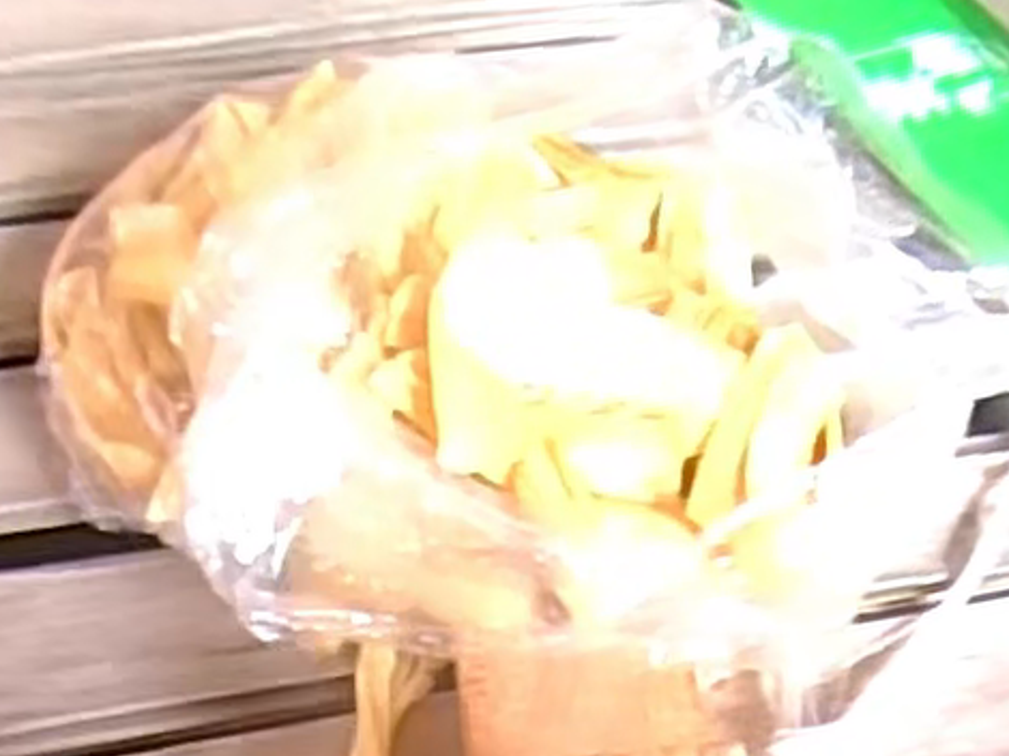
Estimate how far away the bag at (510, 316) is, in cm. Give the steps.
Endpoints: (46, 403), (974, 403)
True span ≈ 25.9 cm
Span in pixels = 974 - 46 = 928 px
Focal length ≈ 1470 px
Distance = focal length * true span / span in pixels = 1470 * 25.9 / 928 = 41.0 cm
